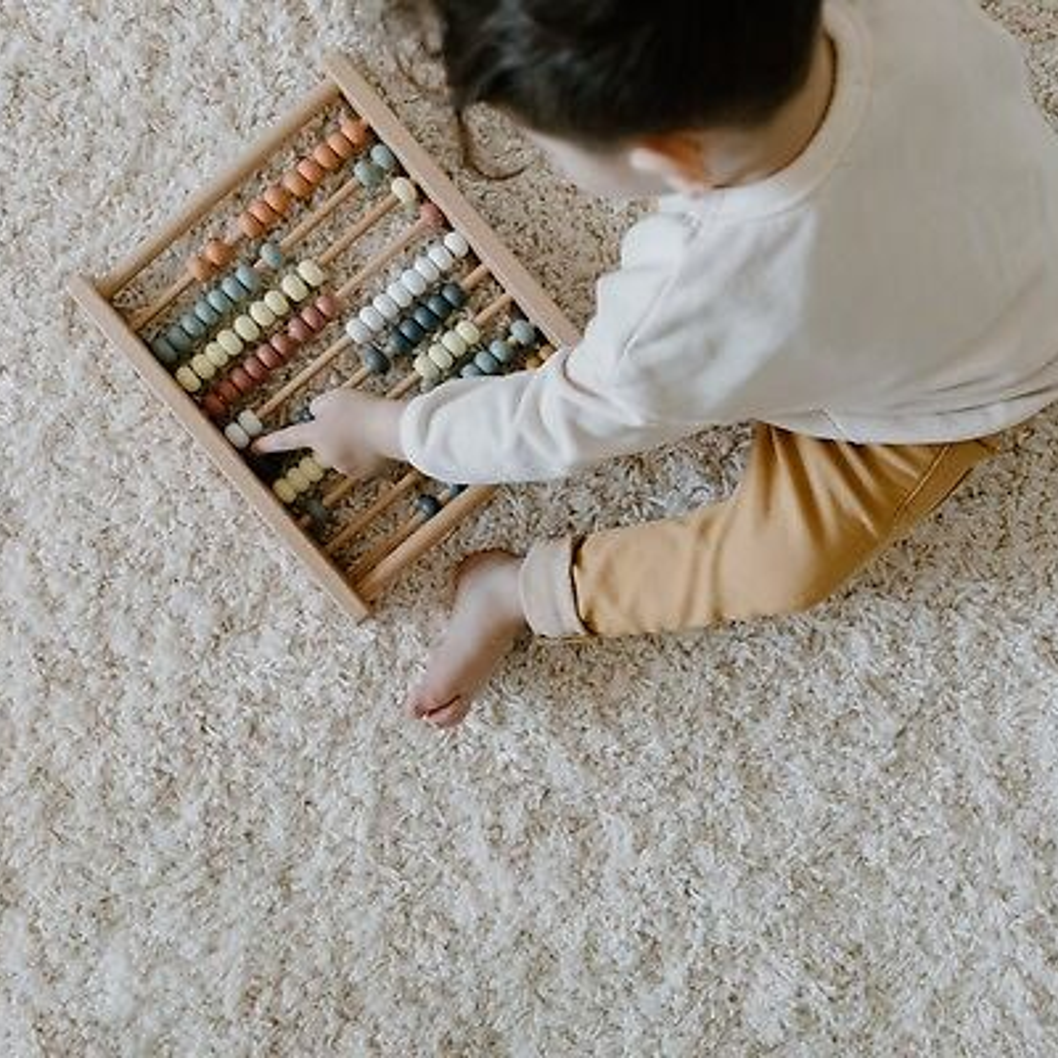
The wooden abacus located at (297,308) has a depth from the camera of 1.59 meters.
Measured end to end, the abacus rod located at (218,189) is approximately 0.20 meters.
